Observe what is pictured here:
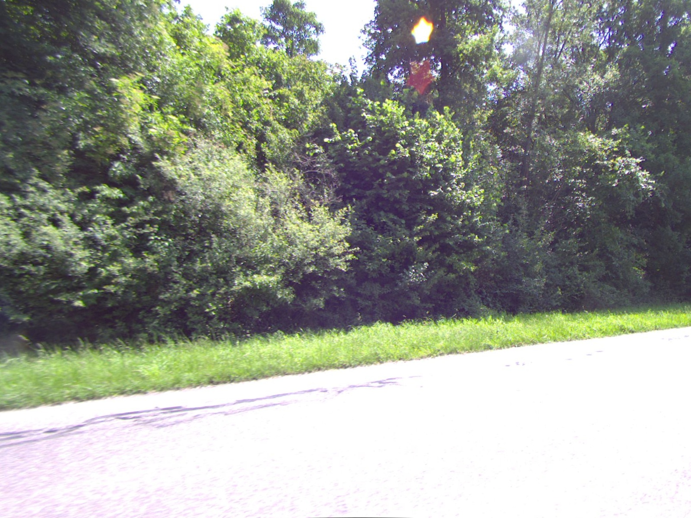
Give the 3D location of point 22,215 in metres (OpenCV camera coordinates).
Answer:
(-4.98, -0.64, 6.78)

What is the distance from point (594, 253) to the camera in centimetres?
1716

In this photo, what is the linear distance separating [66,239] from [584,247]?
52.5ft

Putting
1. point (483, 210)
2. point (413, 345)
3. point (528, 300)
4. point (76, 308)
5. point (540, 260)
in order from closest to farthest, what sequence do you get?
1. point (76, 308)
2. point (413, 345)
3. point (483, 210)
4. point (528, 300)
5. point (540, 260)

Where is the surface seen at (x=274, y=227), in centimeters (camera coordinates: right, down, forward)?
(-171, -74, 1035)

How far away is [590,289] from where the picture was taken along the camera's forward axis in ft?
48.3

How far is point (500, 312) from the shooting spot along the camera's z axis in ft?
35.5

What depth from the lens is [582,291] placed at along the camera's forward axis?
14.9 meters

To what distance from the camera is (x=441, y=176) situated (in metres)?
13.1

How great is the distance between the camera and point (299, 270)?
8892mm

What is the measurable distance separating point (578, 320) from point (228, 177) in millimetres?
8526

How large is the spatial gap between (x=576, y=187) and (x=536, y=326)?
470 inches

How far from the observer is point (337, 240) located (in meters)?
9.71

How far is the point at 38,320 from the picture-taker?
6.90 ft

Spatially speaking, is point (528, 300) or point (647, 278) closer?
point (528, 300)

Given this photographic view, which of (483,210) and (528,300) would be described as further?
(528,300)

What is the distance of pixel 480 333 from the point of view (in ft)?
25.8

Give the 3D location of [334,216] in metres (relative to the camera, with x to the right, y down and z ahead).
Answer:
(-0.27, -0.99, 10.37)

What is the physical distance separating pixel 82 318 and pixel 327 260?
8528mm

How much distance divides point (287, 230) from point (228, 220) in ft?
5.99

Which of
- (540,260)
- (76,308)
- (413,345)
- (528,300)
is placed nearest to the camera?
(76,308)

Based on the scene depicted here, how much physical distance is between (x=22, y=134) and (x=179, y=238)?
10.5 ft

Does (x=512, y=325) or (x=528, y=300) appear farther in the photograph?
(x=528, y=300)
